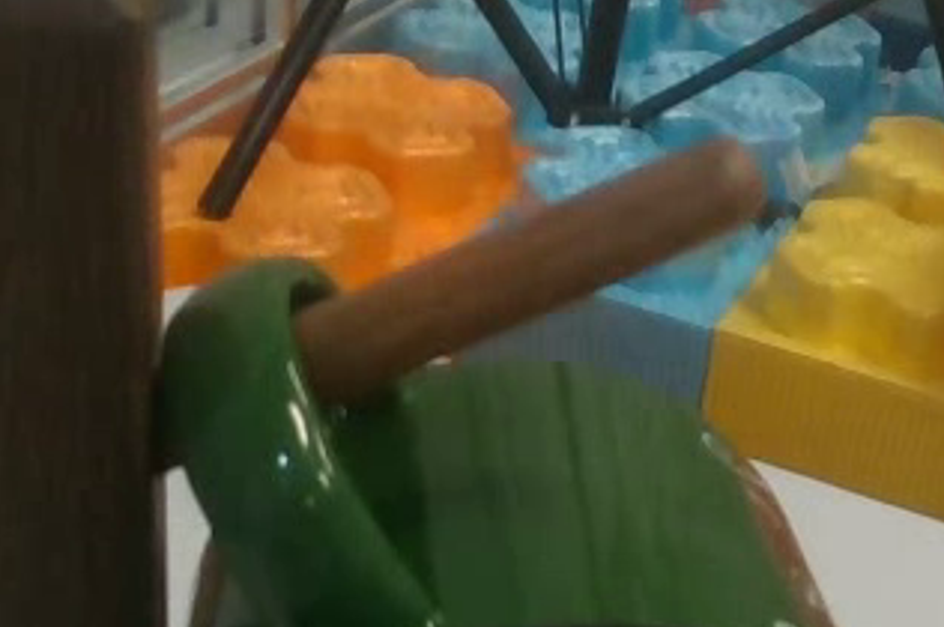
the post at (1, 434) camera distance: 16.5 cm
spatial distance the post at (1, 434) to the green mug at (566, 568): 5.4 cm
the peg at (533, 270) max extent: 4.9 cm
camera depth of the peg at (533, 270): 17.2 cm
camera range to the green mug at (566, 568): 18.3 cm
